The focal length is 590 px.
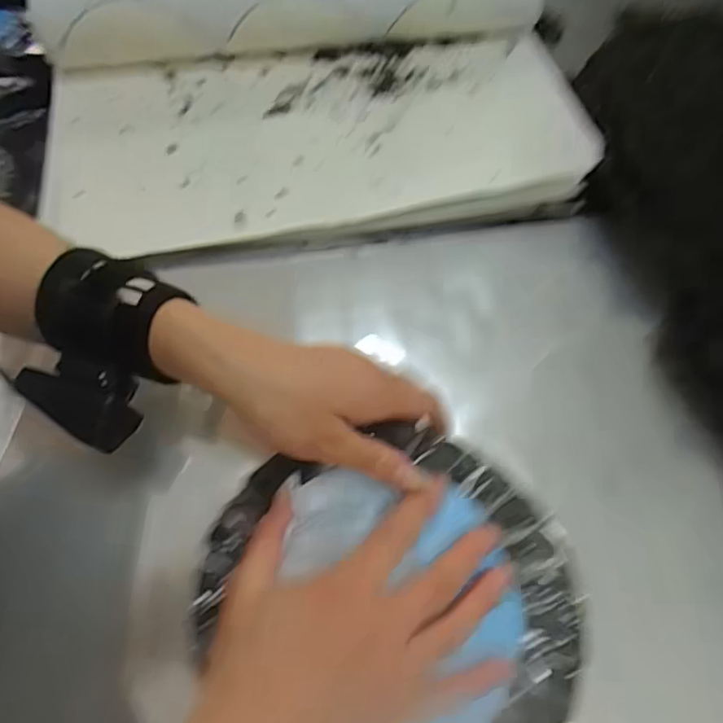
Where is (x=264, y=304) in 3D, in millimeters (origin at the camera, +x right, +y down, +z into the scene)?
(-72, -43, 438)

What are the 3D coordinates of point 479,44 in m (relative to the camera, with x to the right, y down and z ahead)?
(0.111, -0.296, 0.548)

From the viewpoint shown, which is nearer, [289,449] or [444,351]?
[289,449]

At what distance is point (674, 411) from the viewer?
0.396 metres

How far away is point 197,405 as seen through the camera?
0.430 m

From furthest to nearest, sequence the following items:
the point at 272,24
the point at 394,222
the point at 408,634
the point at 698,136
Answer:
1. the point at 272,24
2. the point at 394,222
3. the point at 698,136
4. the point at 408,634

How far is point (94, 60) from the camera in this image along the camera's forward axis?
0.519 m

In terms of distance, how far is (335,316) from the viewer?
439mm

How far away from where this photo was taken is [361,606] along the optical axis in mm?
288

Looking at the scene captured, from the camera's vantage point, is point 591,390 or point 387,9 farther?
point 387,9

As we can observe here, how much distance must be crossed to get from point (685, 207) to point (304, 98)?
0.320m

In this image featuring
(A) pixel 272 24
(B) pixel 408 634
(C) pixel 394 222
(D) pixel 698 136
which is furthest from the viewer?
(A) pixel 272 24

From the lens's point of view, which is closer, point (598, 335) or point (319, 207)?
point (598, 335)

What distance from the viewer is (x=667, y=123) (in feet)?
1.361

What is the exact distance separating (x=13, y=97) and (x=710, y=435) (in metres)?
1.356

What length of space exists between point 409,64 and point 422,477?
0.395 metres

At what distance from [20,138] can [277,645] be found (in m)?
1.309

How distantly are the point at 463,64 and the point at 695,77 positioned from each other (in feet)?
0.627

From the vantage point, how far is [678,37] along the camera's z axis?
47.0 centimetres

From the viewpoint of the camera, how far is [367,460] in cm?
31.5

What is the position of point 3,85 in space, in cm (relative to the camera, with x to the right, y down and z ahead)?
(-71.9, -55.6, 118.1)

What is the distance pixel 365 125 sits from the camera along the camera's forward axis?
0.502m

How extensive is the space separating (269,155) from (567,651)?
415mm
